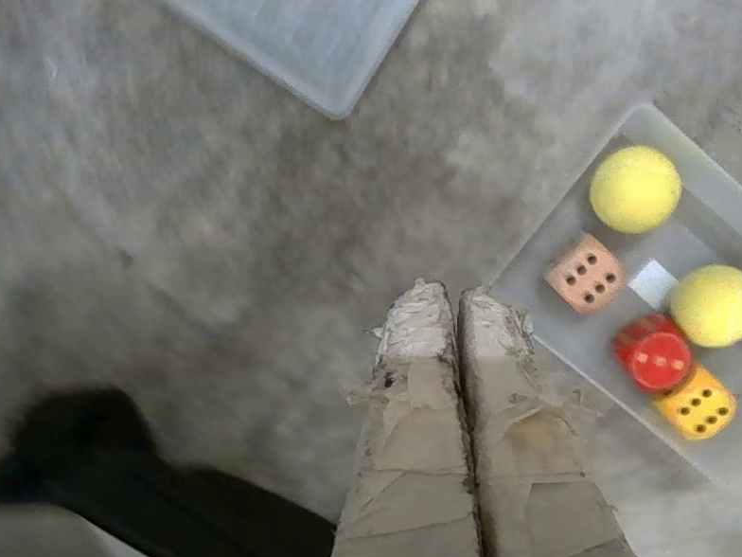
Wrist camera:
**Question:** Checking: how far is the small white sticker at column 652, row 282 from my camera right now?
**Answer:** 0.505 metres or so.

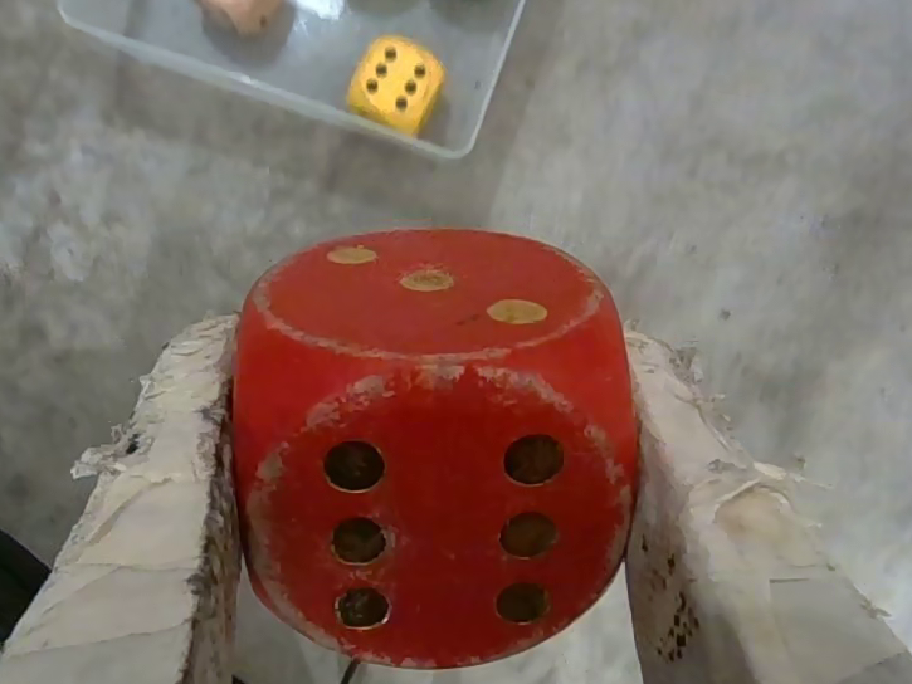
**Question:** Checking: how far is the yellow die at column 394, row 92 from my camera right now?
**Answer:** 0.488 metres or so.

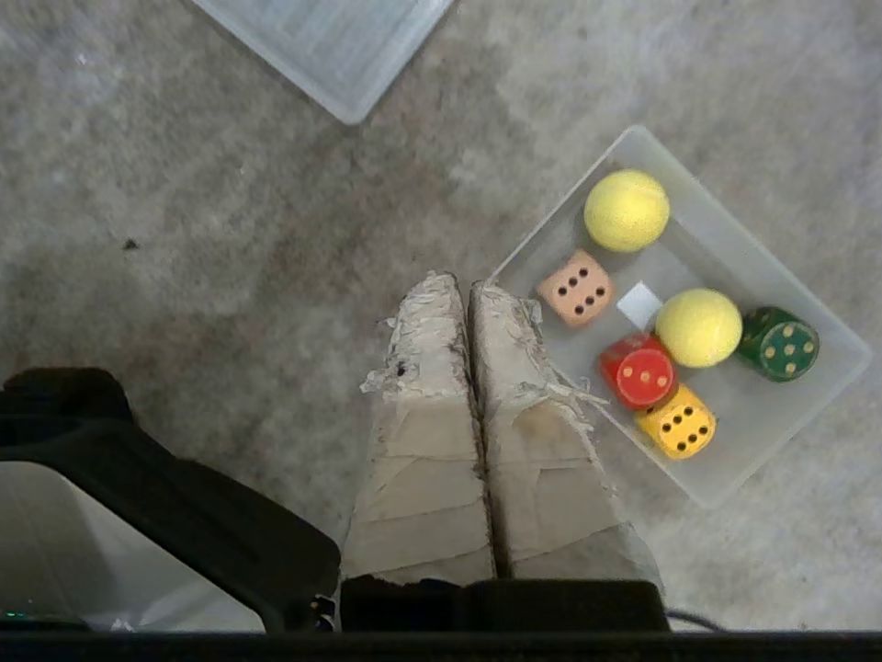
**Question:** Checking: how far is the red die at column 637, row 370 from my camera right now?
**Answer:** 0.474 metres or so.

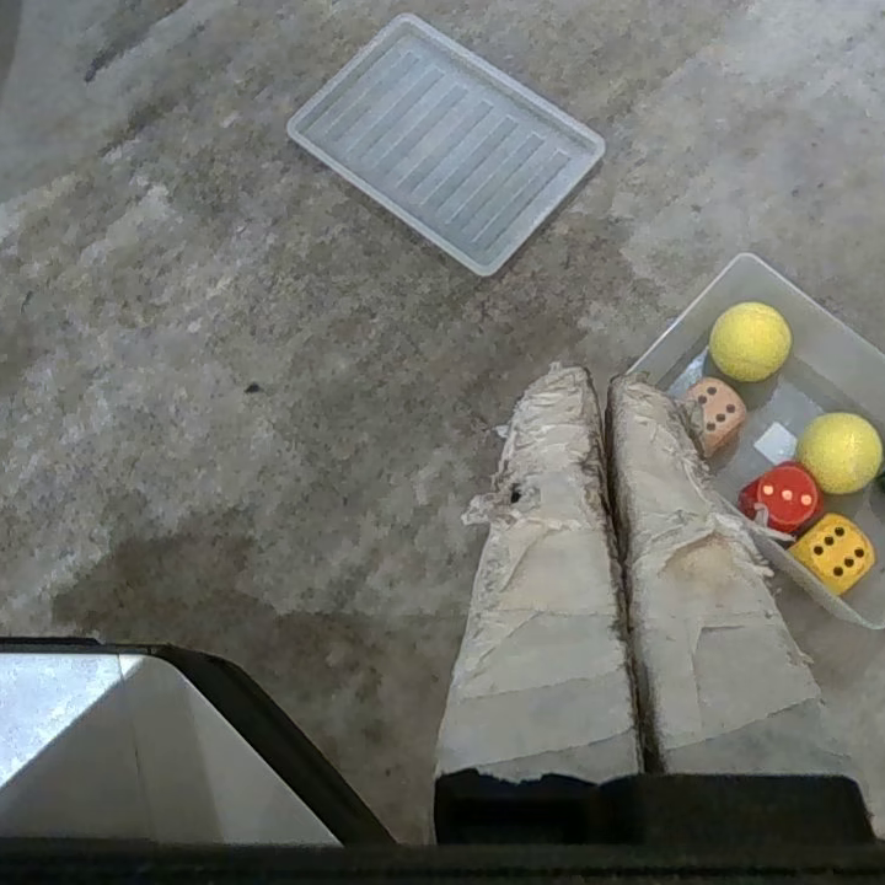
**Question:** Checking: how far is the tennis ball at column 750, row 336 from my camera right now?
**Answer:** 0.625 metres or so.

